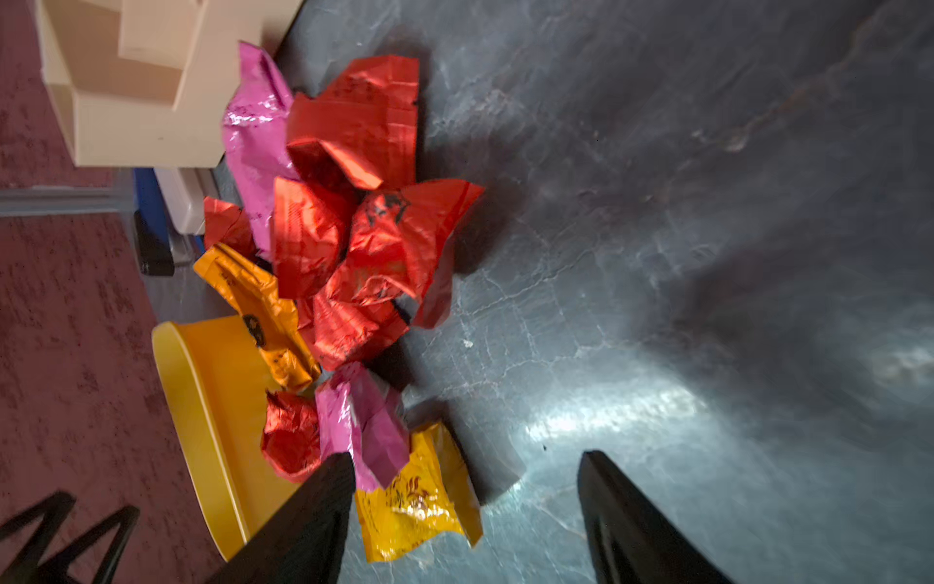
[request] Suppose the gripper doesn't move. Would the pink packet at (260, 104) need to move left to come in line with it?
[reply] no
[request] Looking at the frame, which way is the orange-yellow packet at (429, 503) from the shallow mustard-yellow plastic storage box at (215, 375), up or down?
[reply] down
[request] In image coordinates, is the orange-yellow packet at (429, 503) located right or left of the shallow mustard-yellow plastic storage box at (215, 375)?
[reply] right
[request] The shallow mustard-yellow plastic storage box at (215, 375) is fixed. To meet it, should the orange-yellow packet at (429, 503) go farther from the camera or closer to the camera? Reply with one of those two words.
[reply] farther
[request] The shallow mustard-yellow plastic storage box at (215, 375) is the goal: which vertical direction on screen gets the pink packet at (260, 104) there?
[reply] down
